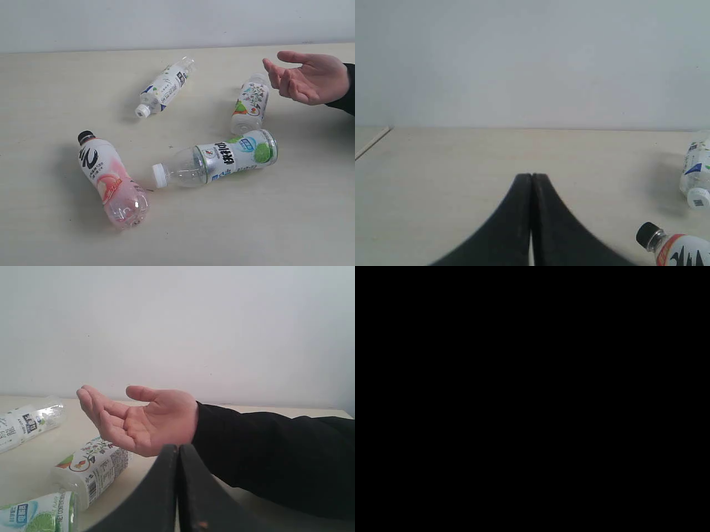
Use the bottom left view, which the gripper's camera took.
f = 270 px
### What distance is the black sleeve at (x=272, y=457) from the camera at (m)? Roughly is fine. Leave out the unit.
0.29

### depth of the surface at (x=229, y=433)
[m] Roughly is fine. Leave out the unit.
0.30

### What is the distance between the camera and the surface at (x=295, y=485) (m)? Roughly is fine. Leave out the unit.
0.28

